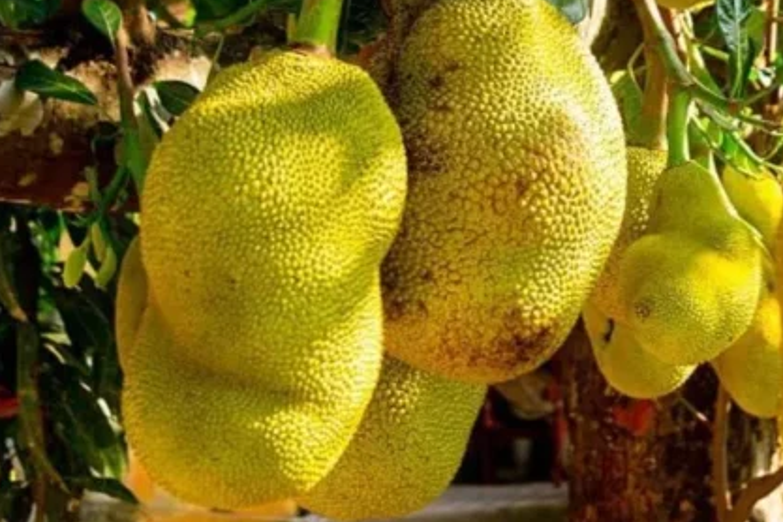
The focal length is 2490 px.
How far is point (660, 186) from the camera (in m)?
2.91
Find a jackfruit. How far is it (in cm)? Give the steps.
Pixel: (263, 280)
Endpoints: (218, 506), (308, 55)
Span in pixels = √((308 - 218)² + (506 - 55)²) = 460 px
Real span ≈ 41.3 cm
Depth = focal length · real span / span in pixels = 2490 · 41.3 / 460 = 223.6 cm
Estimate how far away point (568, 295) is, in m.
2.35
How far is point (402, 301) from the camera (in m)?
2.34
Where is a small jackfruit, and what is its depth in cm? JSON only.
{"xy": [494, 169], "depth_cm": 232.8}
